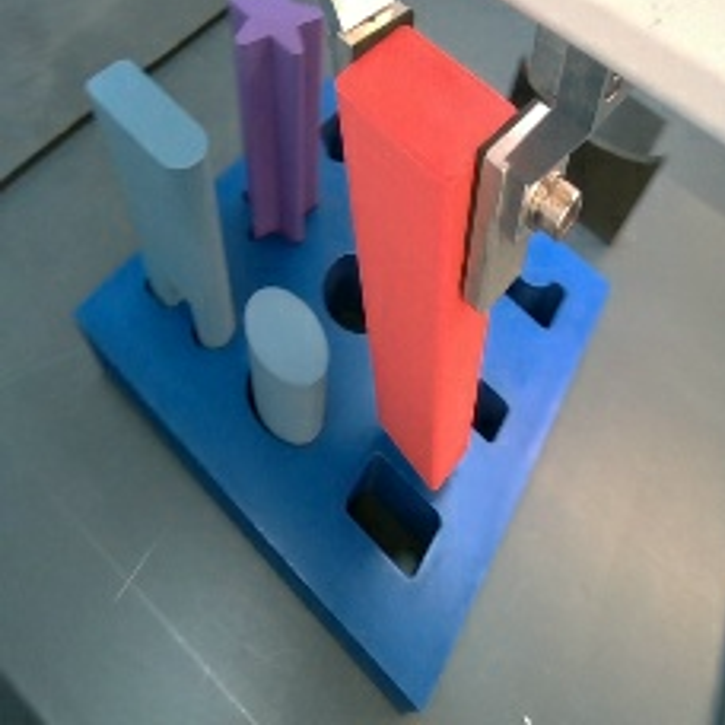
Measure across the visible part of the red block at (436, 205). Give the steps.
Actual span: about 14.8 cm
Opposite edges: (419, 34), (462, 451)
Span in pixels = sqrt((462 - 419)^2 + (451 - 34)^2) = 419 px
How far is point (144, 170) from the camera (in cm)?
19.5
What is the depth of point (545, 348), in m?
0.30
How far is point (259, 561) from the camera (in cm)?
27.3
